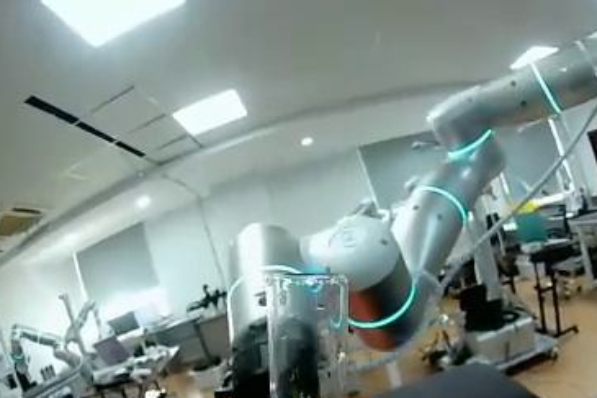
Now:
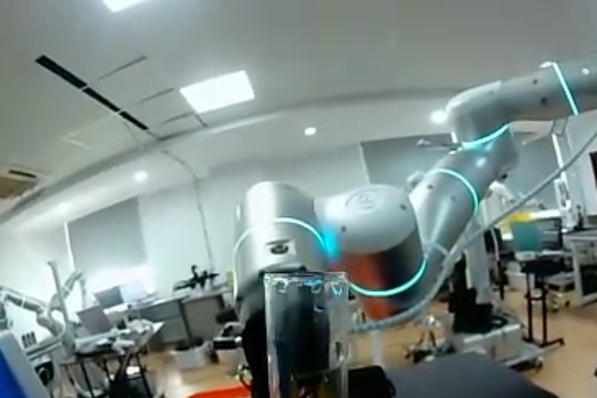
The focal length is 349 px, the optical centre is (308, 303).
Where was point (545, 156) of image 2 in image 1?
[544, 140]
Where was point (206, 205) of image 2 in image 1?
[212, 223]
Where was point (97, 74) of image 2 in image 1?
[87, 108]
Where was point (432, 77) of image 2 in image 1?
[421, 75]
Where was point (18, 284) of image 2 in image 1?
[32, 319]
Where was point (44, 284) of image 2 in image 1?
[58, 316]
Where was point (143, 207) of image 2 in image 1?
[149, 230]
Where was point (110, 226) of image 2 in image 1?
[118, 252]
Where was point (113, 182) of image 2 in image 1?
[117, 210]
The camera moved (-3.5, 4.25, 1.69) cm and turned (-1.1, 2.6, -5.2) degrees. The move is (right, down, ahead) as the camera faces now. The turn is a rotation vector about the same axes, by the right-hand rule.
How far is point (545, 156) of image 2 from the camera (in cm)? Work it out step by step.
Same point in image 1: (544, 140)
Lens distortion: too large to triangulate
Estimated depth ≈ 478.2 cm
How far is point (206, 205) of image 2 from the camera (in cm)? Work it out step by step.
Same point in image 1: (212, 223)
Lens distortion: too large to triangulate
Estimated depth ≈ 510.3 cm
